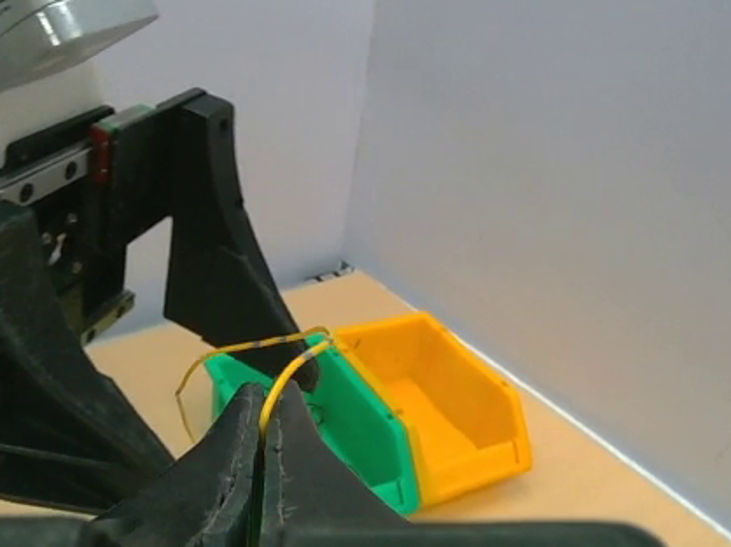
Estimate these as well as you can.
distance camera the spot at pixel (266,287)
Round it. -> About 11 inches
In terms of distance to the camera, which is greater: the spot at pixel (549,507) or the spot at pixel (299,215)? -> The spot at pixel (299,215)
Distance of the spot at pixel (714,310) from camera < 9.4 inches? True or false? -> False
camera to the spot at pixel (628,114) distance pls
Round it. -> About 24 inches
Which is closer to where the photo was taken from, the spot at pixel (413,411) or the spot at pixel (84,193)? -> The spot at pixel (84,193)
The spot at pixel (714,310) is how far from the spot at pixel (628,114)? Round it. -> About 7 inches
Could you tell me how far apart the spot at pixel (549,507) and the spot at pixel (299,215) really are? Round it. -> About 18 inches
